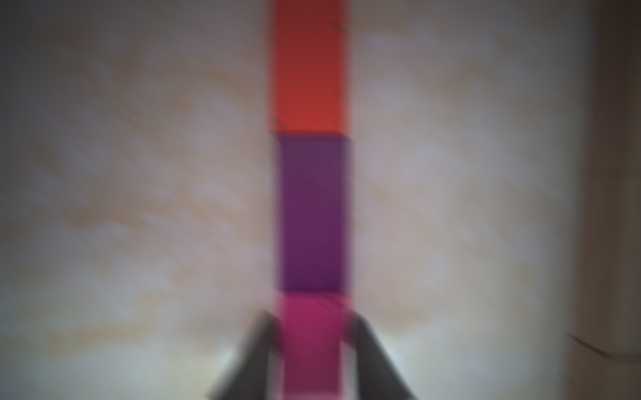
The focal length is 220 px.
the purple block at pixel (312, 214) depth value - 89 millimetres
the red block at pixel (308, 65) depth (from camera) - 87 millimetres
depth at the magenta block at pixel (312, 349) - 88 millimetres
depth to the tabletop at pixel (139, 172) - 100 millimetres
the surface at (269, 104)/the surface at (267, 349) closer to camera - The surface at (267, 349)
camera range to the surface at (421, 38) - 104 millimetres
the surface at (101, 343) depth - 102 millimetres
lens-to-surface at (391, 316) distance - 108 millimetres
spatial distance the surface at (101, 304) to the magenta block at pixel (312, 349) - 97 millimetres
